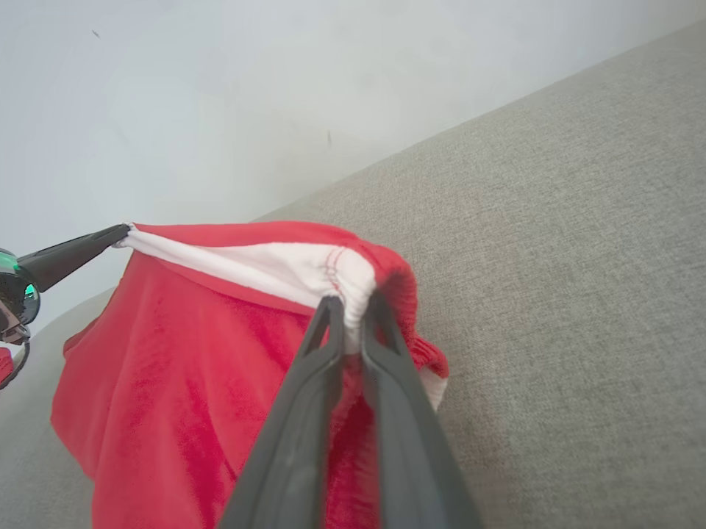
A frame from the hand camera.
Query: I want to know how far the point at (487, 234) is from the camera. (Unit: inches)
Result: 7.3 inches
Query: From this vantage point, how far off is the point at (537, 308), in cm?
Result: 14.1 centimeters
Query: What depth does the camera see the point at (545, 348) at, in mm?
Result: 128 millimeters
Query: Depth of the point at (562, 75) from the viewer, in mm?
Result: 429 millimeters
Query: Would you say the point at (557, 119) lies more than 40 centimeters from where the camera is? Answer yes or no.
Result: No
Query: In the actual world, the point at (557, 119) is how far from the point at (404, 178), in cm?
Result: 11.0 centimeters
